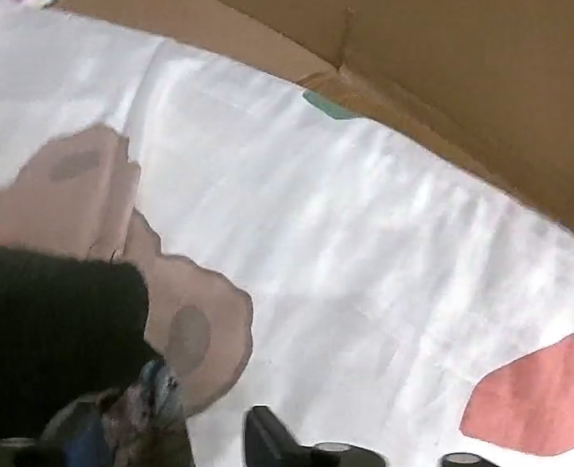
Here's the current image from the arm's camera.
depth from camera for the spot at pixel (354,283)
[cm] Answer: 28.5
Depth to the spot at pixel (435,179), please. [cm] Answer: 33.4
How far away does the spot at pixel (129,116) sit from the point where this was shot, in cm? Answer: 35.9
Measure the spot at pixel (505,134) to the spot at pixel (435,179), straight line. [cm] Answer: 5.7
From the camera, how far is the spot at pixel (366,382), in cm? Answer: 25.1
Which of the spot at pixel (454,332) and the spot at pixel (490,217) is at the front, depth-wise? Answer: spot at pixel (454,332)
Estimate, in the real 3D scene, the distance from the spot at pixel (129,116) to the spot at pixel (454,332). [cm] Answer: 23.2
Camera-to-spot at pixel (505,134) range, in cm? Answer: 34.2
